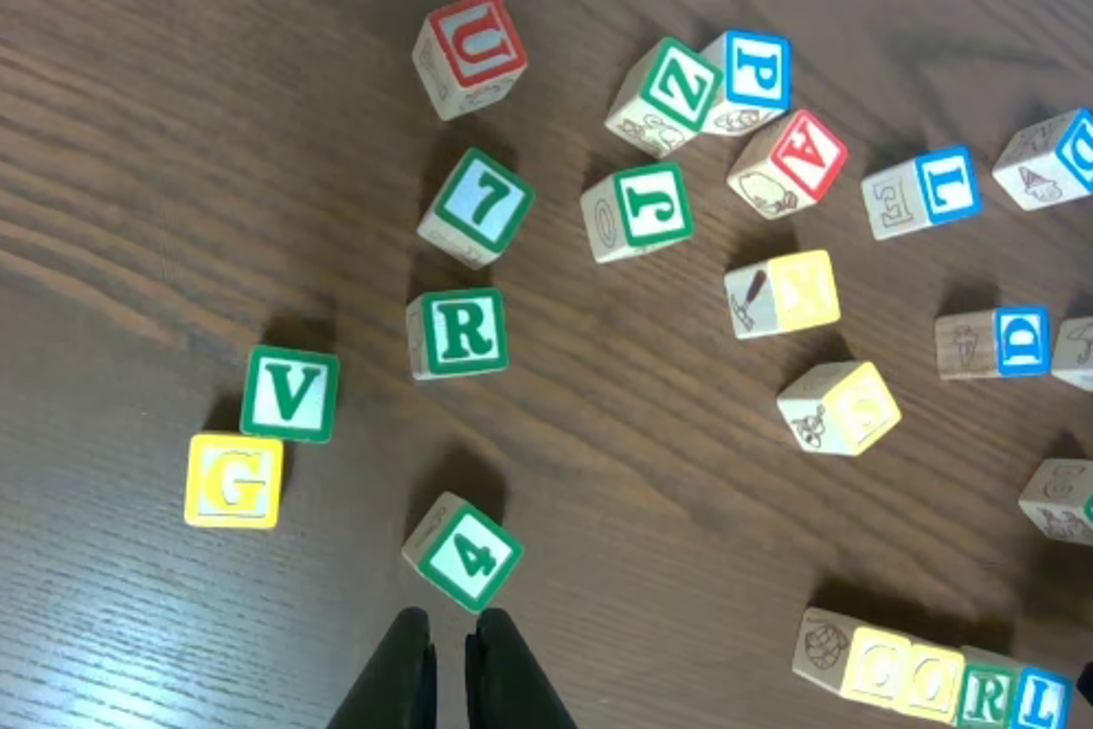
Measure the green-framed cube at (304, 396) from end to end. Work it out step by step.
Actual size ≈ 3.0 cm
Edges: (247, 389), (336, 400)
Size in pixels = √((336 - 247)² + (400 - 389)²) = 90 px
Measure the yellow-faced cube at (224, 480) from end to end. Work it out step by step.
Actual size ≈ 3.0 cm
Edges: (187, 477), (278, 486)
Size in pixels = √((278 - 187)² + (486 - 477)²) = 91 px
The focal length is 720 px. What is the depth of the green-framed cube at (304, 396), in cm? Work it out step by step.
Depth = focal length · actual size / size in pixels = 720 · 3.0 / 90 = 24.0 cm
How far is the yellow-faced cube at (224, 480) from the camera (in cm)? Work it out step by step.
Depth = focal length · actual size / size in pixels = 720 · 3.0 / 91 = 23.7 cm
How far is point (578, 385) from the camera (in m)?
0.300
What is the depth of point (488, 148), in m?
0.292
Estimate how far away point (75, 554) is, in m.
0.254
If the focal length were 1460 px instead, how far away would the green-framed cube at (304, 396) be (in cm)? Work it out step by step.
Depth = focal length · actual size / size in pixels = 1460 · 3.0 / 90 = 48.7 cm
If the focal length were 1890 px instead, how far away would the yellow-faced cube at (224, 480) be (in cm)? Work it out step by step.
Depth = focal length · actual size / size in pixels = 1890 · 3.0 / 91 = 62.3 cm
